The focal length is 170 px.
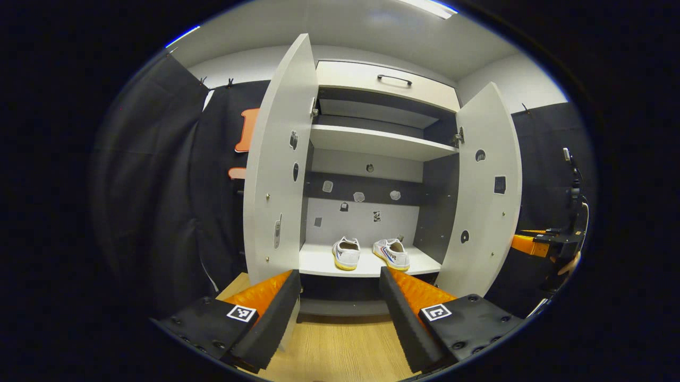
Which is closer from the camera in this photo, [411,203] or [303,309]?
[303,309]

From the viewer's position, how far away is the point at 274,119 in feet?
0.650

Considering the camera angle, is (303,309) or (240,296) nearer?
(240,296)

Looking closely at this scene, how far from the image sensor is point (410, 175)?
29.67 inches

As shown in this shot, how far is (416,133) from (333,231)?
0.669 m

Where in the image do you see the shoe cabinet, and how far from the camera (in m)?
(372, 143), 0.574 m

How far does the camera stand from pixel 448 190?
53.7cm

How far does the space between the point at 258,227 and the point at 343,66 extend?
0.611m

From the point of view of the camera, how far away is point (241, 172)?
0.839 m

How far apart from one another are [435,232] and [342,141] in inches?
21.11

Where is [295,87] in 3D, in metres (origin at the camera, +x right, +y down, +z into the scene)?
(-0.080, -0.220, 0.245)

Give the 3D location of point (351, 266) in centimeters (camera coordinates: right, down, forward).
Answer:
(3.6, 25.4, 47.6)

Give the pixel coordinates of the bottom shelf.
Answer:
(319, 262)

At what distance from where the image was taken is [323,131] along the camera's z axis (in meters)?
0.491

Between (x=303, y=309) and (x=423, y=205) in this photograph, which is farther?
(x=423, y=205)

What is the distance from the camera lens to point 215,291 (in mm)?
726

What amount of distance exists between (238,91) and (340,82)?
2.897 feet

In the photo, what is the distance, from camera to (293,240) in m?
0.374

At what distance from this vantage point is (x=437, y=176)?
0.618 metres
